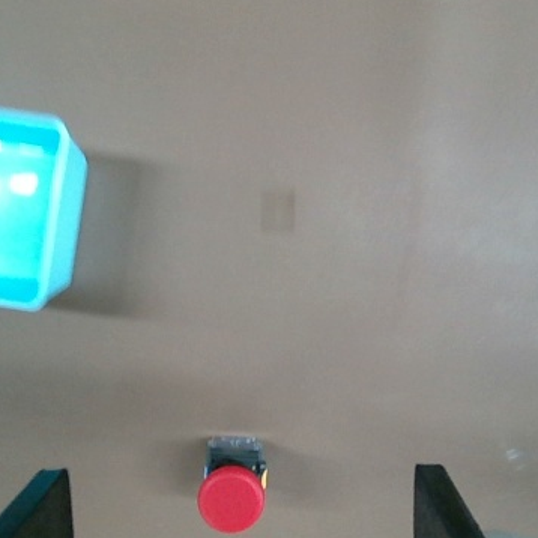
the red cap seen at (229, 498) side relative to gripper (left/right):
left
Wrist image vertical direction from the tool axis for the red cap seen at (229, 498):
down
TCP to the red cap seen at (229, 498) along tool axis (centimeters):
16.6
